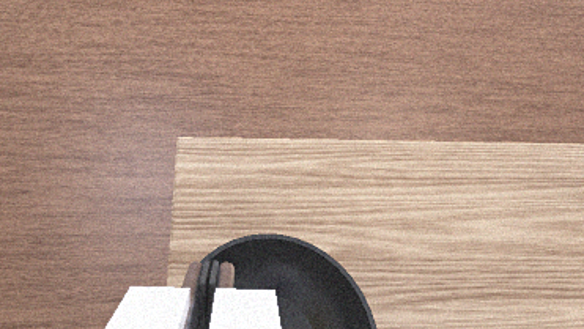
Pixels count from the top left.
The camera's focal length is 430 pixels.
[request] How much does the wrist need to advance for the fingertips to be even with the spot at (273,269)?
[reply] 12.3 cm
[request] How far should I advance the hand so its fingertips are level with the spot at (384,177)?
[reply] 19.2 cm
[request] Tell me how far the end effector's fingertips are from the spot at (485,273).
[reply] 23.6 cm
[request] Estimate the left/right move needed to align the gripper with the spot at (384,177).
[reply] Right: 12.0 cm
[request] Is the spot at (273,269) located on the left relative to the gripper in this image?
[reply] No
